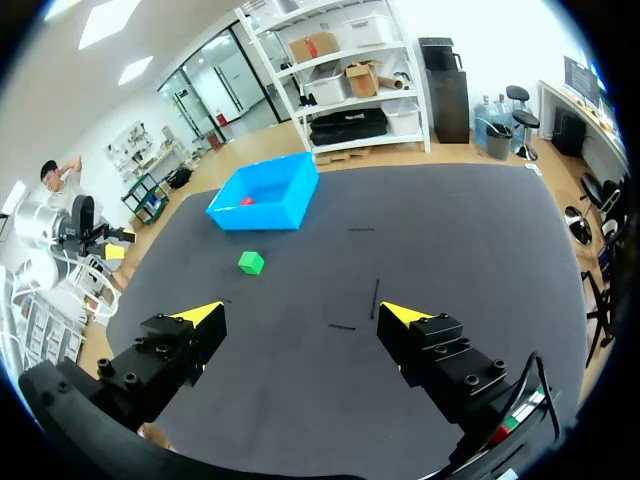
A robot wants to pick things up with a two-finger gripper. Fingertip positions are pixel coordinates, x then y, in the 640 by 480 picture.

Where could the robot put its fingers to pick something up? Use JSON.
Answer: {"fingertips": [[241, 282], [258, 249]]}

